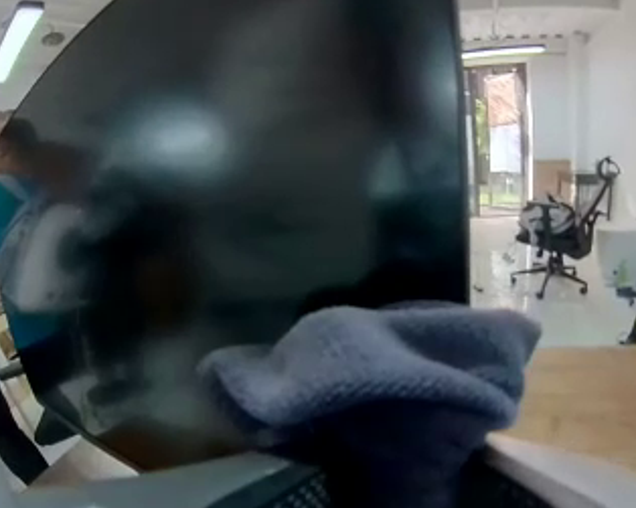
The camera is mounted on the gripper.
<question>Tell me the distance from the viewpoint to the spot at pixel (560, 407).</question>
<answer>0.28 meters.</answer>
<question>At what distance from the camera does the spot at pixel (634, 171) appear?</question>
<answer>1.88 meters.</answer>
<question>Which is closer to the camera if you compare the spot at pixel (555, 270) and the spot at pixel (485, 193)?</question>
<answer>The spot at pixel (555, 270).</answer>
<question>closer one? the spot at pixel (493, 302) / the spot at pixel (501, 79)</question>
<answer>The spot at pixel (493, 302).</answer>
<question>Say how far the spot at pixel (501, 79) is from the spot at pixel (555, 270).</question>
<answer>3.74 meters.</answer>
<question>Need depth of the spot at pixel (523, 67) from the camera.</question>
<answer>3.61 meters.</answer>
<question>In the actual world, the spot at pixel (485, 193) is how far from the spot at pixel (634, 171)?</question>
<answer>2.71 meters.</answer>
